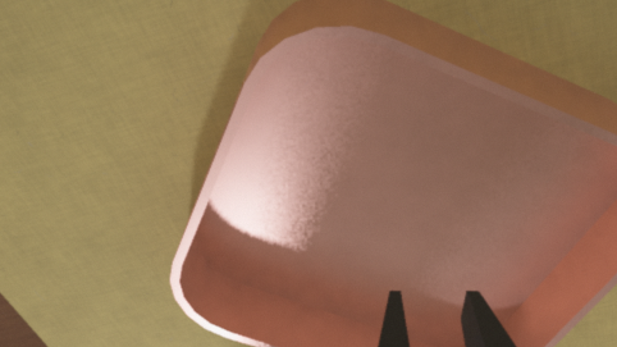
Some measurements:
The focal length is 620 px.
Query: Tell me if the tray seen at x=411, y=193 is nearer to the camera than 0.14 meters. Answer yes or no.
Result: no
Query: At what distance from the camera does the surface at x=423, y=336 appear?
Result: 0.347 meters
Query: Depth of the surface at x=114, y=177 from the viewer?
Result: 0.300 meters
